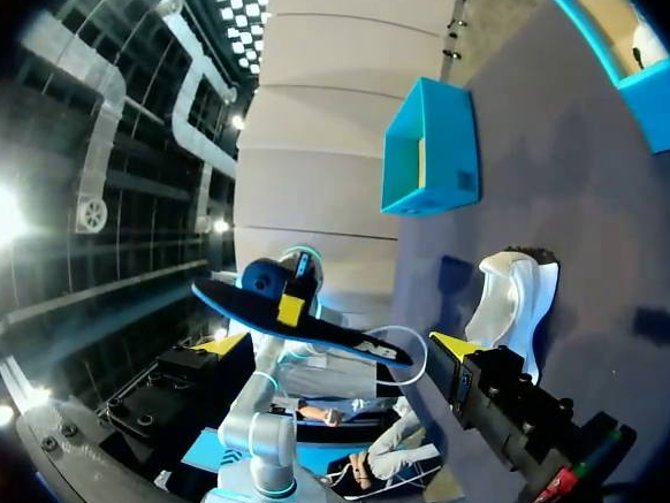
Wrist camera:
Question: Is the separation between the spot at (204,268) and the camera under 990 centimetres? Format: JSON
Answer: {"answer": true}

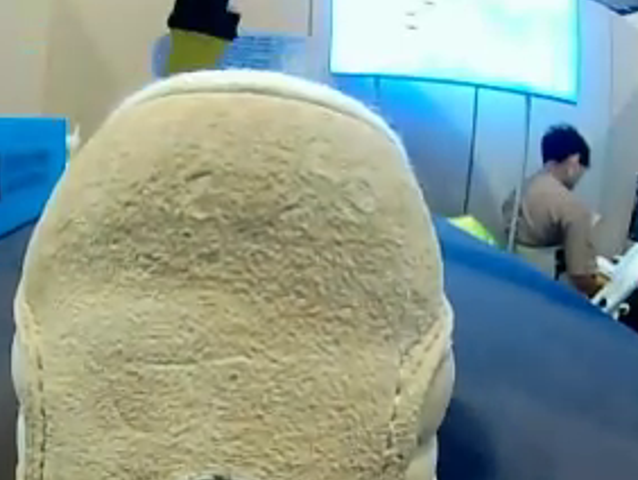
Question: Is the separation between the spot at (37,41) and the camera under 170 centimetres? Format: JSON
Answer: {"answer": false}

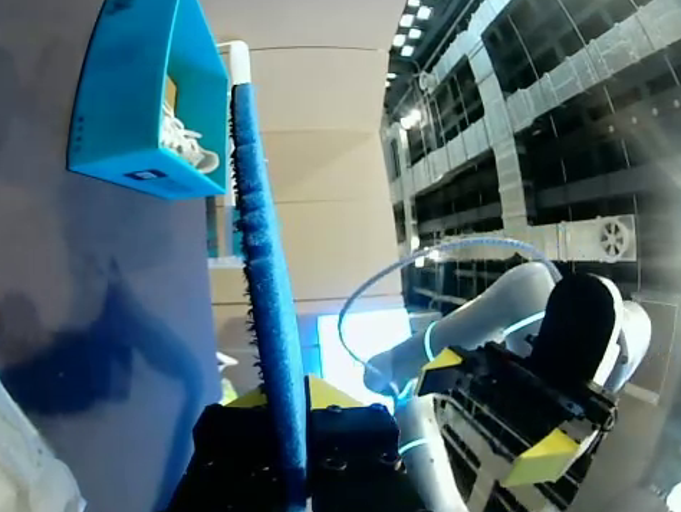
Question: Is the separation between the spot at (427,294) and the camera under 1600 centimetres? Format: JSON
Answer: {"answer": true}

